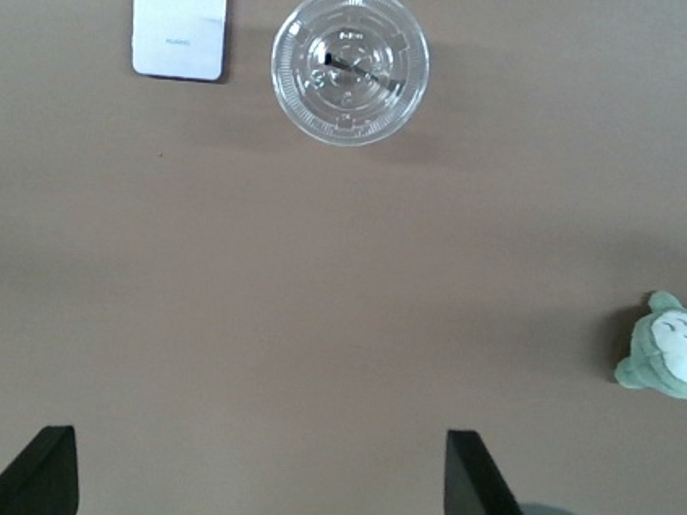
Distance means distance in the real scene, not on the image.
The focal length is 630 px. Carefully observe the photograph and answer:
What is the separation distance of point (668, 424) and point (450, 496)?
22.59 inches

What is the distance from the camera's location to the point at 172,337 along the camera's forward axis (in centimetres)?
59.5

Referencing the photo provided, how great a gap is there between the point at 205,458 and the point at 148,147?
1.032 ft

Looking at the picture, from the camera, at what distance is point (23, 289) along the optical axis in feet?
1.902

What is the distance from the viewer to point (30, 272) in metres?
0.575

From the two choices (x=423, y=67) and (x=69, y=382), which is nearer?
(x=423, y=67)

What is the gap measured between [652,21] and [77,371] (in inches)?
23.80

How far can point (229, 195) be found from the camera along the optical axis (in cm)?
55.6

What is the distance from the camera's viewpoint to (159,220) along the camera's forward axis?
562mm

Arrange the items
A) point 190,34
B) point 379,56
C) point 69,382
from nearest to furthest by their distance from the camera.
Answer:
point 379,56
point 190,34
point 69,382

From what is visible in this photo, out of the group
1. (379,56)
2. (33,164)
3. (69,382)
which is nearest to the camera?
(379,56)

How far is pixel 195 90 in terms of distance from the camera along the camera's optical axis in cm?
52.9

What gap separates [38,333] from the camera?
59.3 centimetres

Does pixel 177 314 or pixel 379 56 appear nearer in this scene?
pixel 379 56

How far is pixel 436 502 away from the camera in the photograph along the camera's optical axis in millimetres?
653

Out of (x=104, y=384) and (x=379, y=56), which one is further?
(x=104, y=384)

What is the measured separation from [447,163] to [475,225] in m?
0.062

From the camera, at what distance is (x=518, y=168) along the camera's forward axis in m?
0.553

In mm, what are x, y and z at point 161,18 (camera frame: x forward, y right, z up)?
(504, -152, 199)

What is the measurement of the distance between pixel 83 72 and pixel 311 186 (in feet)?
0.724

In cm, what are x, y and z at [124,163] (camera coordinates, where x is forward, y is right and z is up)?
(54.6, -19.5, 8.4)

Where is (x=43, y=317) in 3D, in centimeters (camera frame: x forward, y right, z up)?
(58.8, -28.7, -5.8)

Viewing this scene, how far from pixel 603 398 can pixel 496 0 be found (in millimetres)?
382
